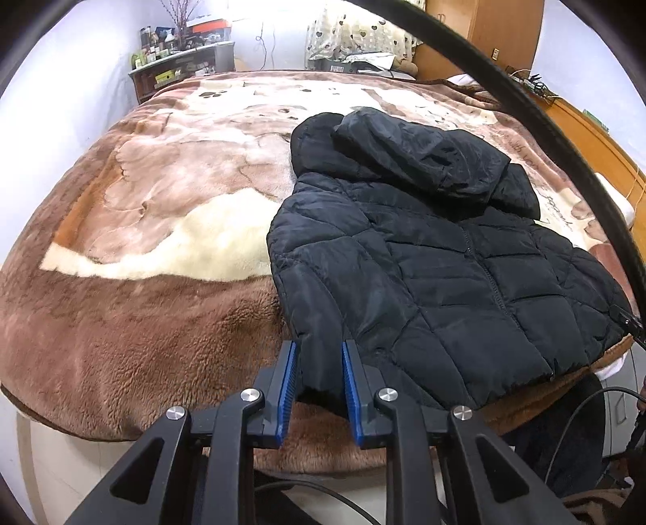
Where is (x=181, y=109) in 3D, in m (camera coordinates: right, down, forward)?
(-0.451, -0.564, 0.566)

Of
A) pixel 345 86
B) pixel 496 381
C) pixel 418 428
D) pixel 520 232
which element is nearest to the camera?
pixel 418 428

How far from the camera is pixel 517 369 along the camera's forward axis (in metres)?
0.169

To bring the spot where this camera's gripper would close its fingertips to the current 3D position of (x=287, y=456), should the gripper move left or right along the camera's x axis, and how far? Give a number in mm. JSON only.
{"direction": "left", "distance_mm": 28}

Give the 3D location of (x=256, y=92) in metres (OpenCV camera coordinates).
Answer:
(-0.233, -0.694, 0.685)

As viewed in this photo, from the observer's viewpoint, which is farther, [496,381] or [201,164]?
[201,164]

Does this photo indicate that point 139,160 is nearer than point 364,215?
No

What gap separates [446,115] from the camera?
709 mm

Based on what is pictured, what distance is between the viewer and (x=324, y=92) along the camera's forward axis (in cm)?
71.6

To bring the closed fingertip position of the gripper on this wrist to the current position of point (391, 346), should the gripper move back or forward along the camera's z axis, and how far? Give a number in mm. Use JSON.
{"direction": "forward", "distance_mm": 62}

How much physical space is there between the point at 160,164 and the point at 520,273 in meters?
0.636

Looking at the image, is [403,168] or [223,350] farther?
[403,168]

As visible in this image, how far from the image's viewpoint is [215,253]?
295mm

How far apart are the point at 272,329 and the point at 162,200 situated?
298 millimetres

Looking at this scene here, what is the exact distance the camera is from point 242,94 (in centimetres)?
67.0

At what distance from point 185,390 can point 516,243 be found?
1.521 ft

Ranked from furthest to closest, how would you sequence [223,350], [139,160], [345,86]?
[345,86] > [139,160] > [223,350]

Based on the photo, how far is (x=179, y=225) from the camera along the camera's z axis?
313mm

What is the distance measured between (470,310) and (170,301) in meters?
0.327

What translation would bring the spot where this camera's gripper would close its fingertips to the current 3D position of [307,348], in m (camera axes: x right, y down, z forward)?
(-0.007, 0.003, 0.011)

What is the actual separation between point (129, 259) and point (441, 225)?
0.438m

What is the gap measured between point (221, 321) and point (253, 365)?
59 mm

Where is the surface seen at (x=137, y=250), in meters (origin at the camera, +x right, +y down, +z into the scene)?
(-0.267, -0.047, 0.288)

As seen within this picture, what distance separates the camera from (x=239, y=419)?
0.065 metres

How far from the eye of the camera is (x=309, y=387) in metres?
0.129

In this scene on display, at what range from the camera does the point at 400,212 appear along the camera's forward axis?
301 millimetres

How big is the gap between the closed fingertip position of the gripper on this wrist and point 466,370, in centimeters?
14.2
